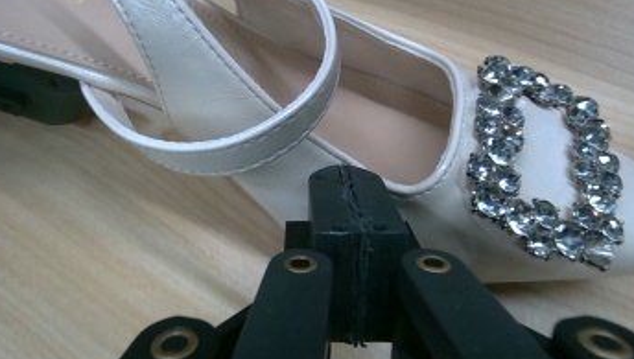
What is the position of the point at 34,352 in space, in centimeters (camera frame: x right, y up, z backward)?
(-8.7, -5.4, -12.1)

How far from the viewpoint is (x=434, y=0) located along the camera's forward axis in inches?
7.32

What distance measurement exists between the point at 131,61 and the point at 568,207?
12.5cm

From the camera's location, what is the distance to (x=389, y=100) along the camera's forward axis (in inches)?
5.74

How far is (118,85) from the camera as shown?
0.348 feet

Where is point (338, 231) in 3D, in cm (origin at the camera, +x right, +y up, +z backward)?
(0.4, -1.0, -7.9)

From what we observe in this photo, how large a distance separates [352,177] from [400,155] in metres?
0.037

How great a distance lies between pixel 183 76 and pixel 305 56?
0.065m

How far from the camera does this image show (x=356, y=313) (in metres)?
0.079

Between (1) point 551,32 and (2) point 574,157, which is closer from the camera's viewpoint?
(2) point 574,157

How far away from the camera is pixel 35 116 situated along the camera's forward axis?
14.9 cm

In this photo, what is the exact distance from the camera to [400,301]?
0.073m

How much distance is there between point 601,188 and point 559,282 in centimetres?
3.6

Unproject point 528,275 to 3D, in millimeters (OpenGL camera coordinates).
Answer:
(58, -26, -111)

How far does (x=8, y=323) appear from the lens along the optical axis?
125mm

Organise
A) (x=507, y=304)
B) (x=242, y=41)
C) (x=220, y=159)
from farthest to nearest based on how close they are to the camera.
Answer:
(x=242, y=41) → (x=507, y=304) → (x=220, y=159)

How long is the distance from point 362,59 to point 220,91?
0.071m

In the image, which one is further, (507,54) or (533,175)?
(507,54)

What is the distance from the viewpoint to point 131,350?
0.054 m

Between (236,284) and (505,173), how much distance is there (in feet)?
0.286

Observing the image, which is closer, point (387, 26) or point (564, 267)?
point (564, 267)

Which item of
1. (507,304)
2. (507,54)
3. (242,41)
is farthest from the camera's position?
(507,54)

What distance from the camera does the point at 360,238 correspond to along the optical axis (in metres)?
0.078
